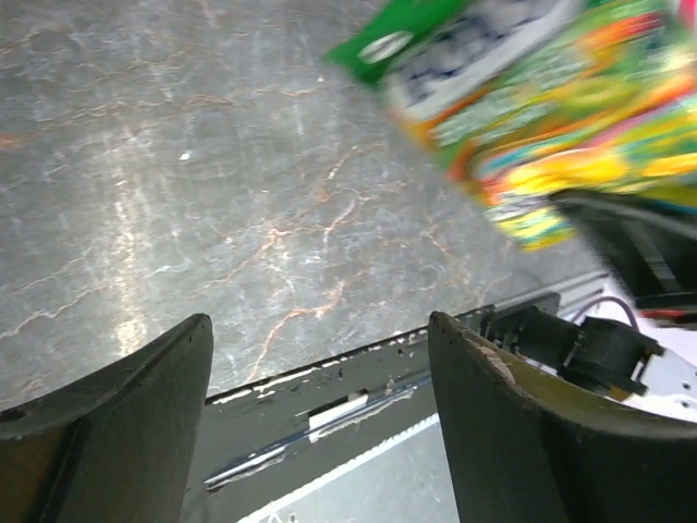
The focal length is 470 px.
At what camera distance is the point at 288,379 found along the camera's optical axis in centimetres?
36.1

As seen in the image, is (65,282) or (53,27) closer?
(53,27)

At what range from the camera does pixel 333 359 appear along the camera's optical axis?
0.39m

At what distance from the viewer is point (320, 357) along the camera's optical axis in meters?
0.38

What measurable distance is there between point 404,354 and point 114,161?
12.61 inches

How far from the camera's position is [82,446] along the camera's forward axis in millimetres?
67

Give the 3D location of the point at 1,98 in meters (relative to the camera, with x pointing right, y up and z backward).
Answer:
(-0.149, 0.070, -0.193)

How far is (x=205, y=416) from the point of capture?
12.41 inches

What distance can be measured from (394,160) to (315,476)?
0.918ft

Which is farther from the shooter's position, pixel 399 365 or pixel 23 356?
pixel 399 365

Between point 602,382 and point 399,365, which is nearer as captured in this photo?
point 399,365

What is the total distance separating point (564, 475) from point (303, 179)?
27.2 centimetres

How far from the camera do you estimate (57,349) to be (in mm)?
237

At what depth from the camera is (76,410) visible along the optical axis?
0.07m

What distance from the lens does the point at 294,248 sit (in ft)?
1.08

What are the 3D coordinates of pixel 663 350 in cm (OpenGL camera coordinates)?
(33.2, -9.4, -51.0)

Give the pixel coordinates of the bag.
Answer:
(574, 120)

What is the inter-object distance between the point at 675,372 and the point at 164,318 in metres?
0.50
